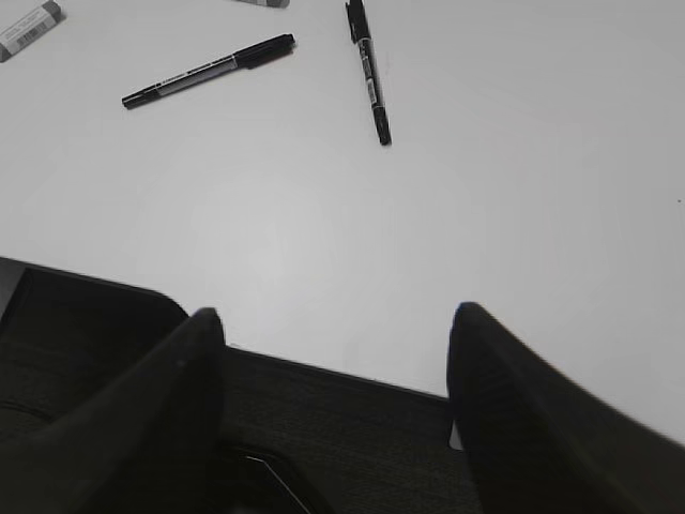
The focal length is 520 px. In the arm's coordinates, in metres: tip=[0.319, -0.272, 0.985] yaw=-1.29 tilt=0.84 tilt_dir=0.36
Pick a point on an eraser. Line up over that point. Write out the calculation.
Eraser: at (30, 30)
Where the gripper would land: (377, 448)
Gap right in the image ≈ -0.257 m
Gap up in the image ≈ 0.299 m
Image right, in the arm's axes = (cos(yaw), sin(yaw)) = (cos(-1.29), sin(-1.29)) = (0.277, -0.961)
Image up, in the arm's axes = (-sin(yaw), cos(yaw)) = (0.961, 0.277)
Move = gap right × image right + gap up × image up = -0.257 × (0.277, -0.961) + 0.299 × (0.961, 0.277) = (0.216, 0.330) m
Target = tip + move = (0.319, -0.272) + (0.216, 0.330) = (0.535, 0.058) m
Length of the move = √(0.216² + 0.330²) = 0.394 m
Lined up to begin with (within 0.02 m)? 0.394 ≥ 0.02, so no
